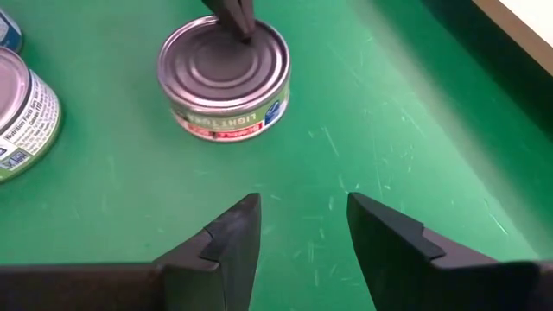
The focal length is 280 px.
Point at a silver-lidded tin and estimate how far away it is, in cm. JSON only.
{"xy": [223, 76], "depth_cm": 17.0}
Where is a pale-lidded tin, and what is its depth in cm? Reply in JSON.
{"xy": [29, 104], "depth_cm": 15.9}
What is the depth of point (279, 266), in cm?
15.0
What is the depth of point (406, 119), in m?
0.198
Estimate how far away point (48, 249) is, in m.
0.150
